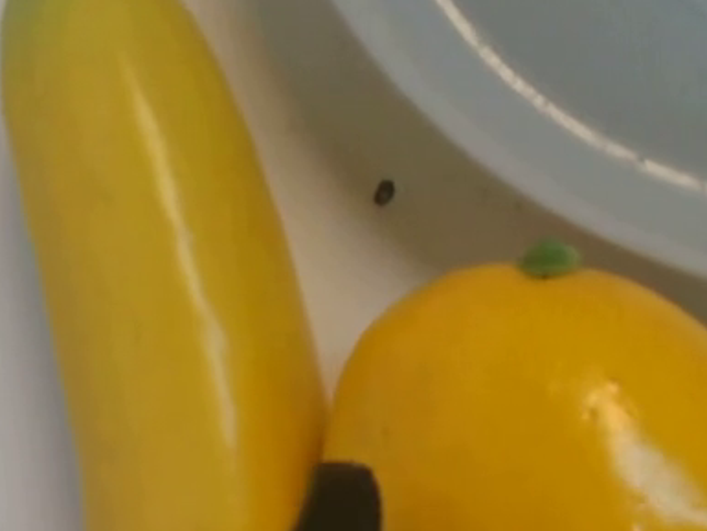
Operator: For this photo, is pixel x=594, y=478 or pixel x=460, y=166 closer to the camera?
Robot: pixel x=594, y=478
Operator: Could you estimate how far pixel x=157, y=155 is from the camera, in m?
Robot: 0.159
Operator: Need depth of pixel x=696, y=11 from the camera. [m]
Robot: 0.160
